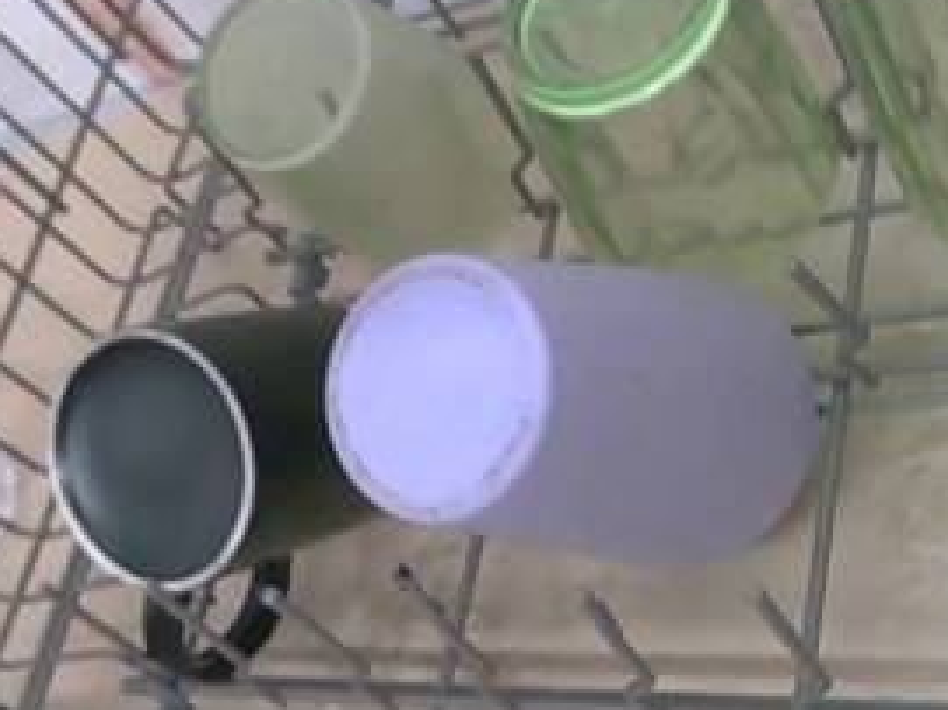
Printed on a clear overhead transparency and flipped over, which side of the pale lavender cup at (561, 403) would the black cup at (194, 463) show up on, right or left?
right
A tight bounding box around the black cup at (194, 463) must grow to also include the pale lavender cup at (561, 403). Which side edge has to be pushed outward, the left or right one?
right
